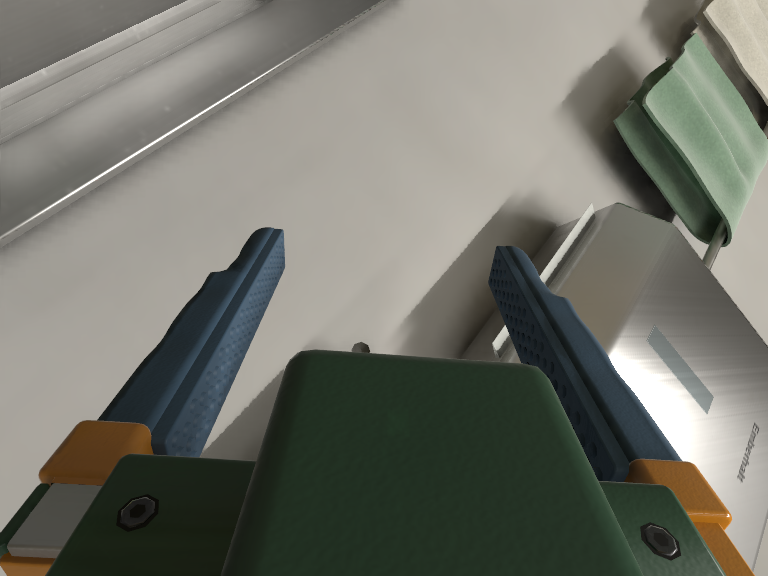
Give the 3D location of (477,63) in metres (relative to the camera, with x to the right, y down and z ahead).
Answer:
(0.128, -0.307, 0.586)

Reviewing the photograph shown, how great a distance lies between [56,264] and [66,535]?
0.366m

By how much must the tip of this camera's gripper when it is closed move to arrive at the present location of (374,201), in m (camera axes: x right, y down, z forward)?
(-0.013, -0.084, 0.310)

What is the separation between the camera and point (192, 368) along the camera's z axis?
0.093 m

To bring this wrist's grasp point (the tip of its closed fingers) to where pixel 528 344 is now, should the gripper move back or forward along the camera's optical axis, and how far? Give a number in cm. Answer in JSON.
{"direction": "back", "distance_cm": 4.4}

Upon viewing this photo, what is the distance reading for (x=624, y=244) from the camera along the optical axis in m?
0.471

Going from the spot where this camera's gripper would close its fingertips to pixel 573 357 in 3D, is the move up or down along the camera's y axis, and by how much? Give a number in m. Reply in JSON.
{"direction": "down", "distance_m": 0.029}

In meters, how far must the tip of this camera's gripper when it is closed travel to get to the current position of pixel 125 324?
0.292

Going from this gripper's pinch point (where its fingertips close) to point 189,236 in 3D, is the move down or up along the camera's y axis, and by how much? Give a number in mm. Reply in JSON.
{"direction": "up", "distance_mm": 35}

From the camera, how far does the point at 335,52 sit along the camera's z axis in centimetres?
49.5

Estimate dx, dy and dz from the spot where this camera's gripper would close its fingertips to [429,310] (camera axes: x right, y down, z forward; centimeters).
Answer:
(4.9, 3.8, 31.2)

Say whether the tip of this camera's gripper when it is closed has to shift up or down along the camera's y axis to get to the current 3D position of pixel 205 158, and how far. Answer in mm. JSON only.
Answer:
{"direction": "up", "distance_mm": 112}

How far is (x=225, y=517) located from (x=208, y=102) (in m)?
0.431

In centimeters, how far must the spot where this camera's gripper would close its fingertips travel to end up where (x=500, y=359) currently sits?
28.3

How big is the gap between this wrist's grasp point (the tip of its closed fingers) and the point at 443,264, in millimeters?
339

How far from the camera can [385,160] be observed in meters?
0.495

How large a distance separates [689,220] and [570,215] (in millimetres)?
194

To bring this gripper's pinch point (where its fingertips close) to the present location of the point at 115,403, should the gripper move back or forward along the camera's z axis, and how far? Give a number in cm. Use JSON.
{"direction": "back", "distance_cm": 8.6}

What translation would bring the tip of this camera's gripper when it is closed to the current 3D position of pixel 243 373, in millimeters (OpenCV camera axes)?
(-129, 90, 220)

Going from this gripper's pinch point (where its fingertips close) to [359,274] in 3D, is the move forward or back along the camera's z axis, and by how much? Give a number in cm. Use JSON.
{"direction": "forward", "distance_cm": 28.6}
